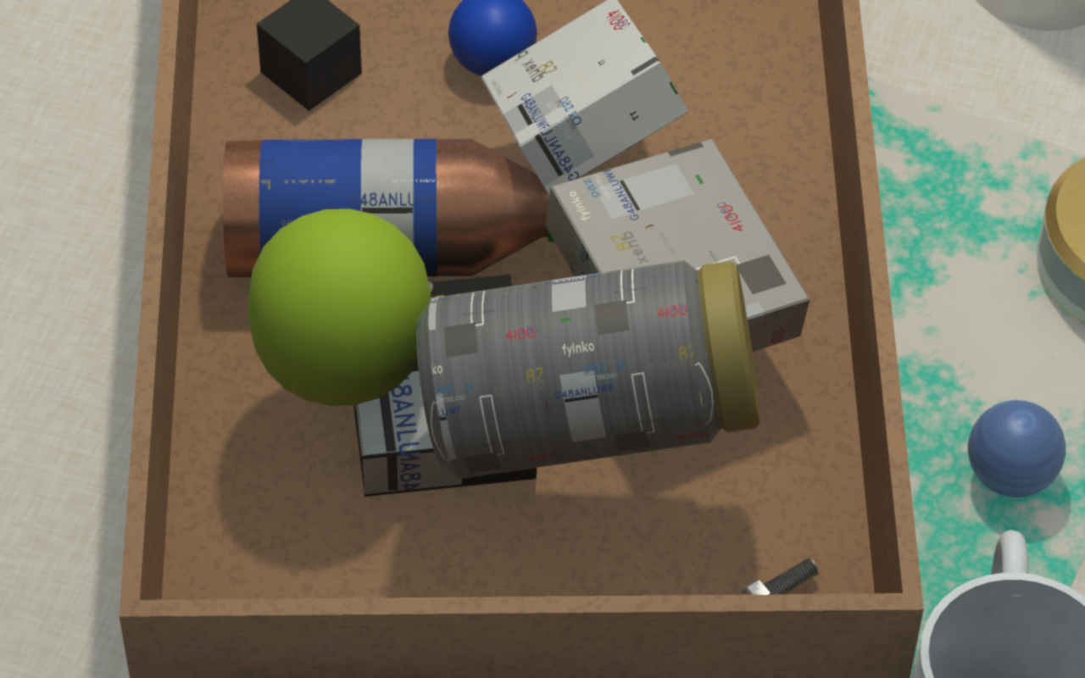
How do point 811,8 and the bolt @ 784,580 compare, which is closer to the camera?
bolt @ 784,580
How do point 587,641 and the cube @ 309,50 compare, which is closer to the camera?
point 587,641
Check: point 560,108 nearer than 0.58 metres to camera? Return a boolean.
False
What's the camera depth reading for the ball @ 490,32? (Unit: metres) Digits only.
1.42
Based on this photo, what's the distance between the bolt @ 784,580 and the cube @ 309,50? (Unit: metres) Digits only.
0.33
What's the depth to point 664,97? (Unit: metres) Digits only.
1.34
Can you tell how far point 36,499 is from the camera? (Unit: metres) Digits only.
1.31
